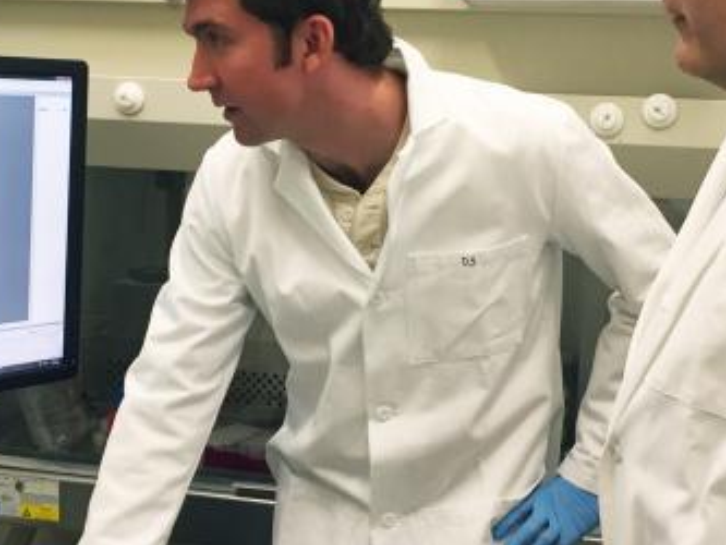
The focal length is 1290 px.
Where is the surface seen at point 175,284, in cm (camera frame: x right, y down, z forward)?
(-24, 2, 163)

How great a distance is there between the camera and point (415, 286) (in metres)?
1.51

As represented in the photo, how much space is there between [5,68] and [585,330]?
90 centimetres

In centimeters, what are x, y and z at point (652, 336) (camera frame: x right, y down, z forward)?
(24, 5, 108)

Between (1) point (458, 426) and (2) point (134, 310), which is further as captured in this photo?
(2) point (134, 310)

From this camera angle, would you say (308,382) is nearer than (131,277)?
Yes

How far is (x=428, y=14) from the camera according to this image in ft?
5.66

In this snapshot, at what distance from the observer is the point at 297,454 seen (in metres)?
1.58

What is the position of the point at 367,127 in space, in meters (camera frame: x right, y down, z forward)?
(0.01, -0.18, 1.56)

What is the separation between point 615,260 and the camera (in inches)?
60.4

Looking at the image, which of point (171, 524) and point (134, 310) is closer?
point (171, 524)

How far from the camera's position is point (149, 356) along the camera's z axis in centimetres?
159

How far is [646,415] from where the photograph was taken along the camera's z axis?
1.07m

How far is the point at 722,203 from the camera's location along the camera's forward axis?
1080 mm

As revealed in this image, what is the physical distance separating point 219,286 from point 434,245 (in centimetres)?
29

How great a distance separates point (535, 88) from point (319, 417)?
53cm

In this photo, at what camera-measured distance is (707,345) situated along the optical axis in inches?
39.3

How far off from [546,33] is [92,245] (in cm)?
85

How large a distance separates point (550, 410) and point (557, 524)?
150mm

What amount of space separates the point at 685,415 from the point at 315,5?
2.32 feet

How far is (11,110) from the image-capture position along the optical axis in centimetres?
155
